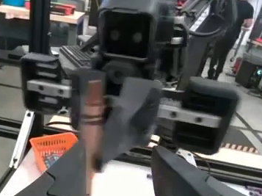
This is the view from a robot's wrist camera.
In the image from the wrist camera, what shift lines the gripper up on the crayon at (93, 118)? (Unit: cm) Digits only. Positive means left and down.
1.4, -0.2
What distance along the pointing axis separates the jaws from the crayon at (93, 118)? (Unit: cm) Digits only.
4.4
